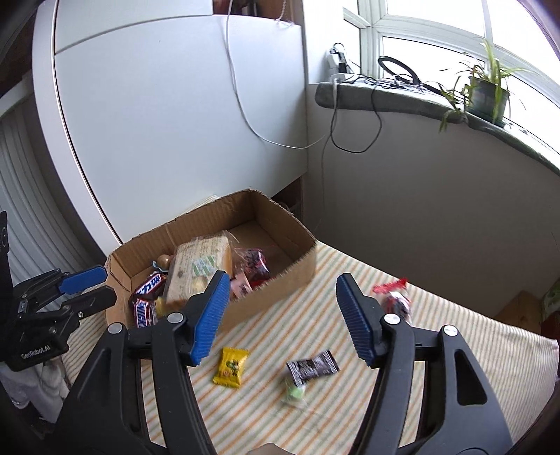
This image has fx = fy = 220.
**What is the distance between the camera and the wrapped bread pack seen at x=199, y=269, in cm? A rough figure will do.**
25 cm

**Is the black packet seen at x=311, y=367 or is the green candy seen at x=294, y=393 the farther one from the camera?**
the black packet

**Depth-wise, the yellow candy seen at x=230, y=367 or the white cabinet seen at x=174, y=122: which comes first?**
the yellow candy

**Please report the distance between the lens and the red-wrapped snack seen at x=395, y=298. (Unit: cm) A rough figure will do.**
21 cm

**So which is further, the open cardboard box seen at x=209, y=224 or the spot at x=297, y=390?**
the open cardboard box seen at x=209, y=224

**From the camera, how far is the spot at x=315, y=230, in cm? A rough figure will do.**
90 cm

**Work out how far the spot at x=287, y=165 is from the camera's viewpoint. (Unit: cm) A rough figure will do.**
66 cm

